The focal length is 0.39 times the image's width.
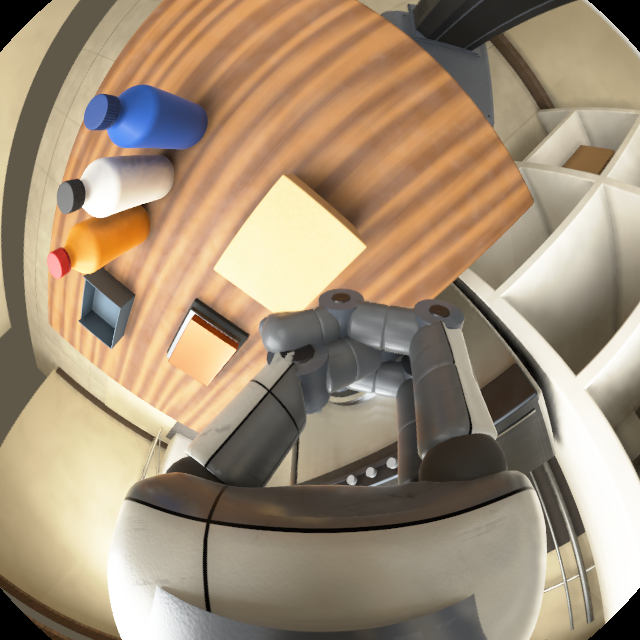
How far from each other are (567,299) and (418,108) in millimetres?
733

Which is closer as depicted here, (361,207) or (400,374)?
(400,374)

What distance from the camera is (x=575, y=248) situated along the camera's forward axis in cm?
43.0

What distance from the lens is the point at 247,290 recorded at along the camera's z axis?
320mm

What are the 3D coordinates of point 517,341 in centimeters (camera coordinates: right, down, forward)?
(45.5, 5.0, 45.4)

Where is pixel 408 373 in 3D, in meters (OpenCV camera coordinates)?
(0.032, 0.019, 0.085)

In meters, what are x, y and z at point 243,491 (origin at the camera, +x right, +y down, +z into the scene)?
(-0.013, 0.030, 0.036)

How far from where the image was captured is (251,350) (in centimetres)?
51.2

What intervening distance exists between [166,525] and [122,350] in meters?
0.71

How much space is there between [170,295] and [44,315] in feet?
8.80

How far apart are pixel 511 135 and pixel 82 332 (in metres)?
2.01

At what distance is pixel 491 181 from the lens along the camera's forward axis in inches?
12.33

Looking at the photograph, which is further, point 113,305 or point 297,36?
point 113,305

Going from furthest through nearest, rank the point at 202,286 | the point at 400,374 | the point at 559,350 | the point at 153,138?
the point at 559,350
the point at 202,286
the point at 153,138
the point at 400,374

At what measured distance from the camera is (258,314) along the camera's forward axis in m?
0.46

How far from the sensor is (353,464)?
0.56 metres

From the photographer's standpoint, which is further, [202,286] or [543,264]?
[543,264]

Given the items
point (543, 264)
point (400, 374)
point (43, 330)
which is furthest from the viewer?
point (43, 330)

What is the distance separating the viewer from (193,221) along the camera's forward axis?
0.36 metres

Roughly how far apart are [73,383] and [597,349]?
4480 millimetres

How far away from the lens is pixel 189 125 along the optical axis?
0.755 feet

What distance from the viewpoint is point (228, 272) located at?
30.6cm

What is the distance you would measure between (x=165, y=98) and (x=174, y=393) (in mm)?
678
